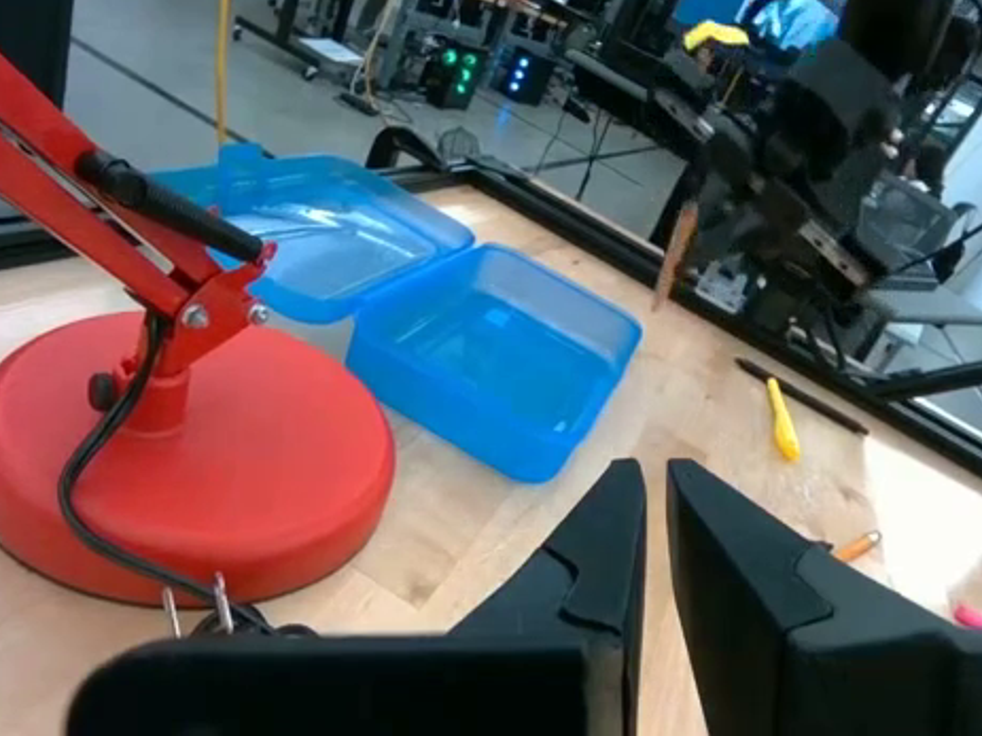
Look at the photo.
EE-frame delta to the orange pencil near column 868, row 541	right 18.6 centimeters, down 22.6 centimeters, forward 30.9 centimeters
